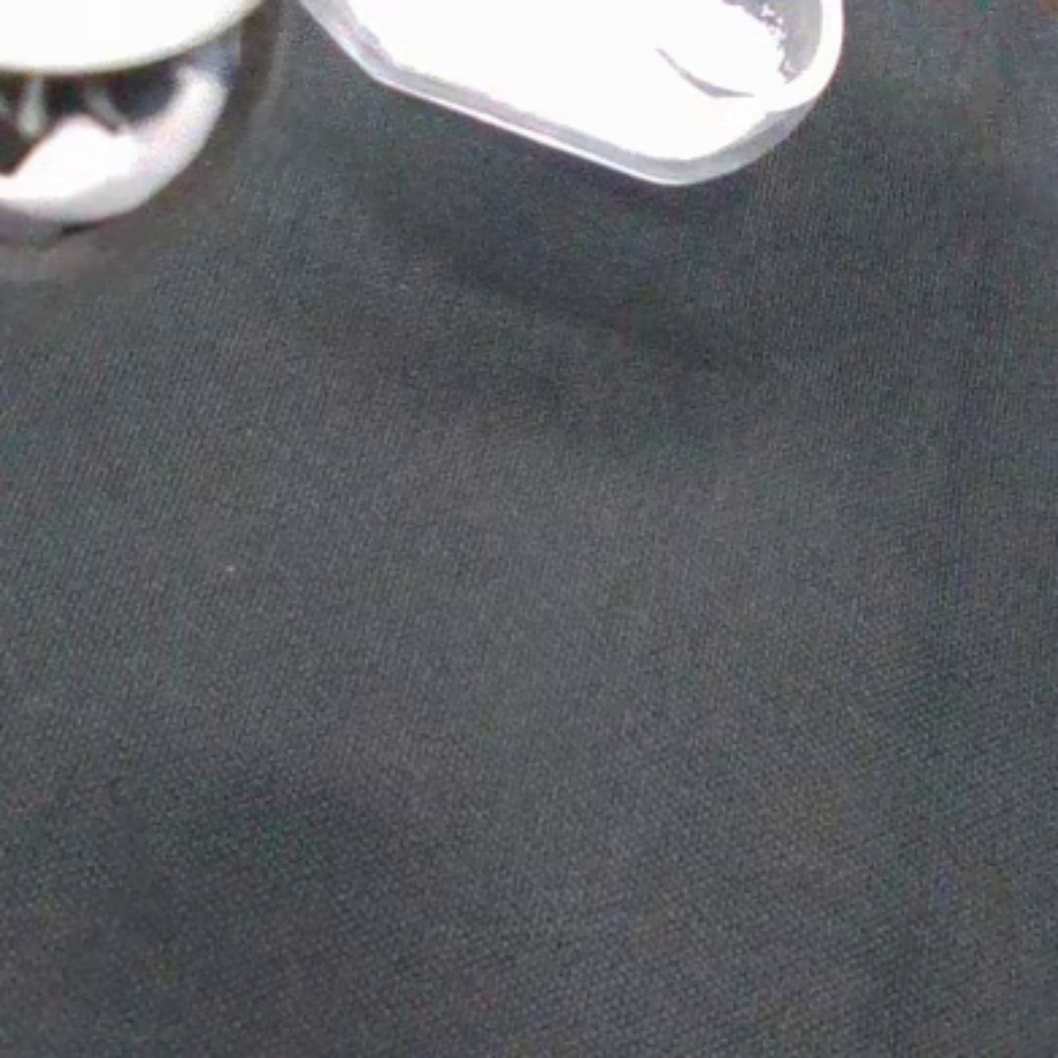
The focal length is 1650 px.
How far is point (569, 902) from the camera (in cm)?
15.4
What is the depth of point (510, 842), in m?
0.155
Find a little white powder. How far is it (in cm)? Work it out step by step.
Location: (661, 79)
Opposite edges: (437, 79), (788, 79)
Size in the image = 788 − 437 = 351 px
Real size ≈ 3.8 cm
Depth = focal length × real size / size in the image = 1650 × 3.8 / 351 = 17.9 cm
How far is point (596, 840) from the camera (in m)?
0.157
